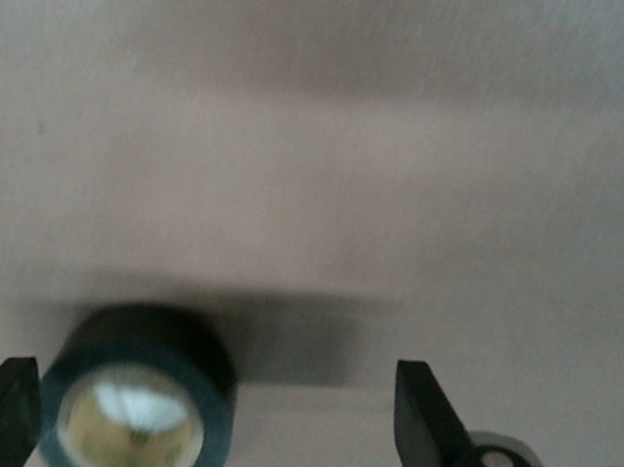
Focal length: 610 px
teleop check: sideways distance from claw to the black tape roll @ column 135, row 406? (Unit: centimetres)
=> Left: 2.0 centimetres
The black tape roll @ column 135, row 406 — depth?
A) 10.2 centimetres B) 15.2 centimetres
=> B
